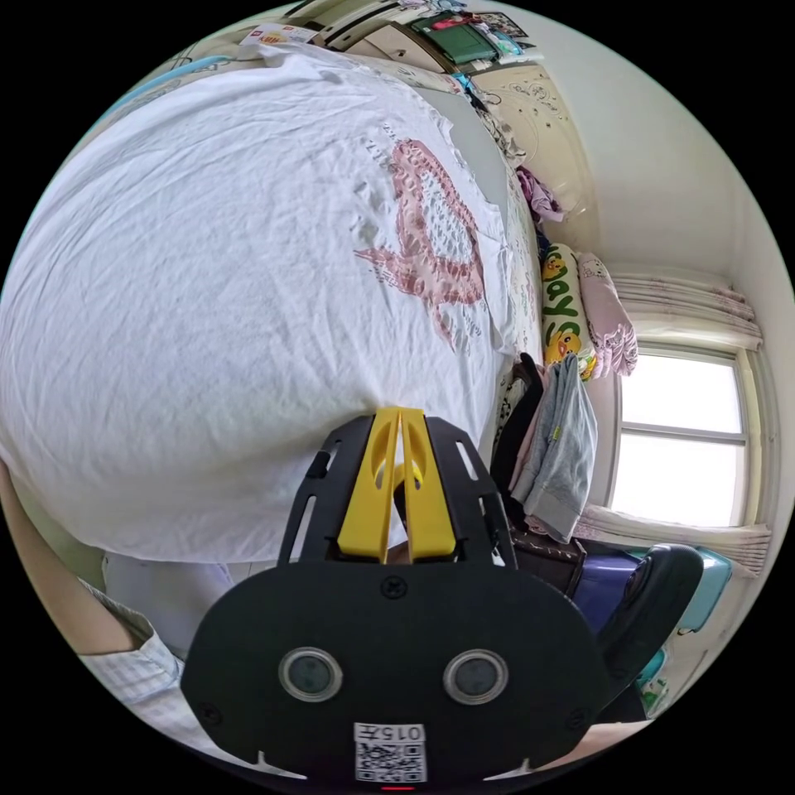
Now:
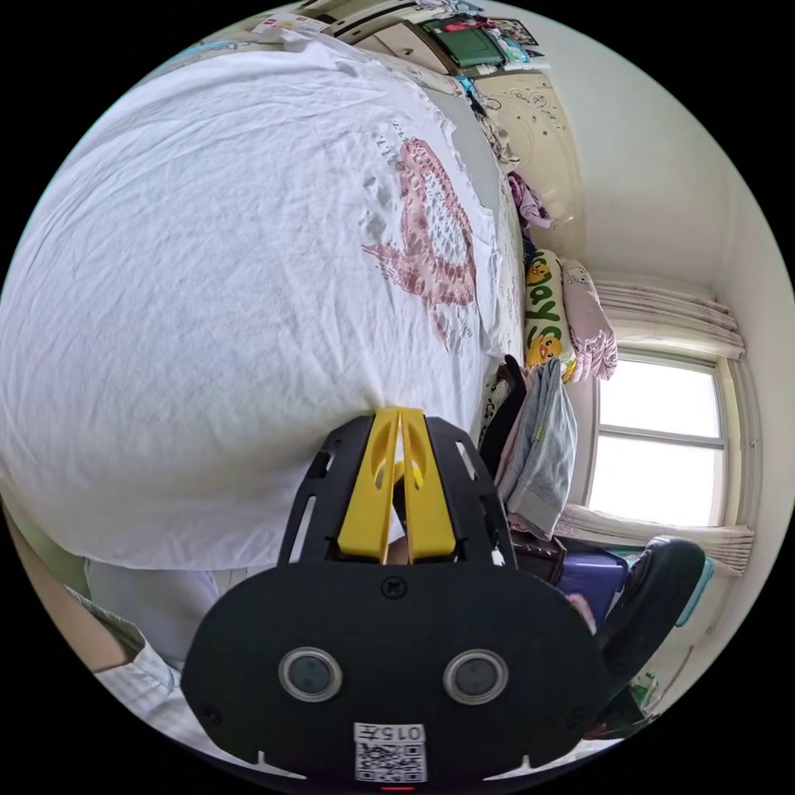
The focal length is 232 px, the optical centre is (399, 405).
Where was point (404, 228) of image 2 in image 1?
[400, 229]
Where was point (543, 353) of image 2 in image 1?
[562, 349]
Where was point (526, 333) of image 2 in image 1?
[544, 329]
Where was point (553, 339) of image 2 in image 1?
[572, 335]
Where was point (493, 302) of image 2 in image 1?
[505, 299]
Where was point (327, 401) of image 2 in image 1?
[322, 404]
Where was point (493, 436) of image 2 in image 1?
[509, 436]
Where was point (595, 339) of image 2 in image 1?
[614, 333]
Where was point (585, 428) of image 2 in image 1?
[607, 426]
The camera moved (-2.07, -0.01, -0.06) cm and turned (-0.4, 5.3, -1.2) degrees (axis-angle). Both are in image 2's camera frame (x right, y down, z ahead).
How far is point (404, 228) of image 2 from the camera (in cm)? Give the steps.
In image 1: (400, 229)
Lens distortion: too large to triangulate
Estimated depth ≈ 21.2 cm
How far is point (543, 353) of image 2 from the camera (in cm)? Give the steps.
In image 1: (562, 349)
Lens distortion: too large to triangulate
Estimated depth ≈ 135.7 cm
